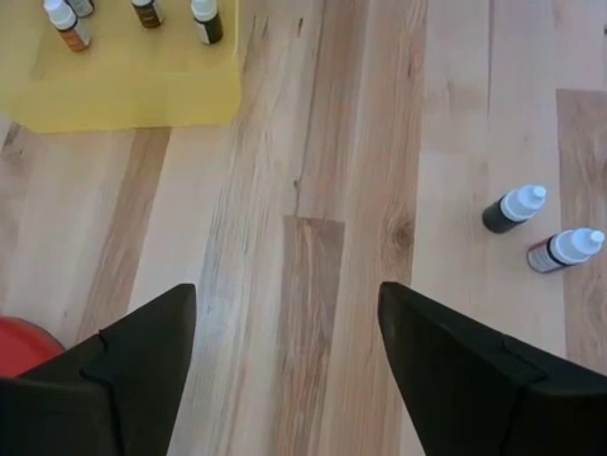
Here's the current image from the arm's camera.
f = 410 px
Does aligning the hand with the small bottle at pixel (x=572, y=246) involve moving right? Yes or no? yes
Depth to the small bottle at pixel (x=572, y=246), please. 0.210m
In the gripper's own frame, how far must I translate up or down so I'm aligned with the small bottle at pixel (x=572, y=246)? down: 0.023m
